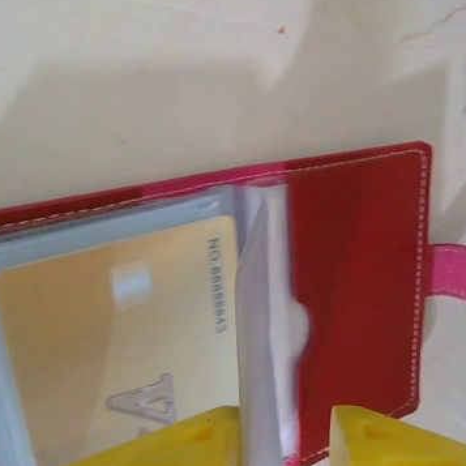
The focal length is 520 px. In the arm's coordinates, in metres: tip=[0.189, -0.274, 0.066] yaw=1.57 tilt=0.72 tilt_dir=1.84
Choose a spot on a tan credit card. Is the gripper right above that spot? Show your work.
Tan credit card: pixel (119, 329)
Spot straight below the gripper: (182, 355)
Gap right in the image ~ -0.014 m
Gap up in the image ~ 0.012 m
Image right, in the arm's axes = (cos(yaw), sin(yaw)) = (cos(1.57), sin(1.57)) = (0.001, 1.000)
Image up, in the arm's axes = (-sin(yaw), cos(yaw)) = (-1.000, 0.001)
Move = gap right * image right + gap up * image up = -0.014 * (0.001, 1.000) + 0.012 * (-1.000, 0.001) = (-0.012, -0.014) m
Goal = tip + move = (0.189, -0.274) + (-0.012, -0.014) = (0.177, -0.288) m
Length of the move = sqrt((-0.012)**2 + (-0.014)**2) = 0.018 m
Lined up (within 0.02 m)? 0.018 < 0.02, so yes
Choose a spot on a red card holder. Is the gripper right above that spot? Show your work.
Red card holder: pixel (363, 257)
Spot straight below the gripper: (182, 355)
Gap right in the image ~ 0.069 m
Gap up in the image ~ 0.009 m
Image right, in the arm's axes = (cos(yaw), sin(yaw)) = (cos(1.57), sin(1.57)) = (0.001, 1.000)
Image up, in the arm's axes = (-sin(yaw), cos(yaw)) = (-1.000, 0.001)
Move = gap right * image right + gap up * image up = 0.069 * (0.001, 1.000) + 0.009 * (-1.000, 0.001) = (-0.009, 0.069) m
Goal = tip + move = (0.189, -0.274) + (-0.009, 0.069) = (0.180, -0.205) m
Length of the move = sqrt((-0.009)**2 + 0.069**2) = 0.070 m
Lined up (within 0.02 m)? 0.070 >= 0.02, so no
